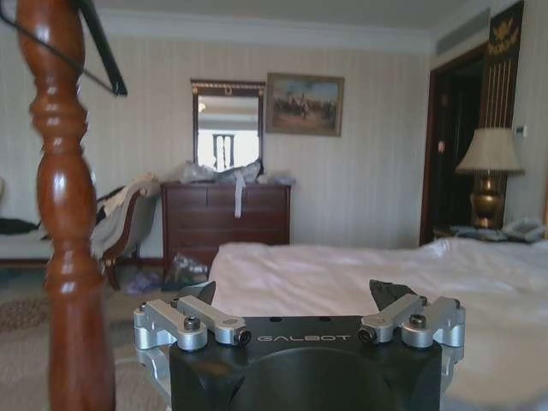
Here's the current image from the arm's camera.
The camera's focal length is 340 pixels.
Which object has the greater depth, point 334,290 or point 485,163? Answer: Point 485,163
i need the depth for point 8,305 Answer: 2.44 m
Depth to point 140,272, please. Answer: 3.28 m
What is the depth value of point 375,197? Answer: 3.76 m
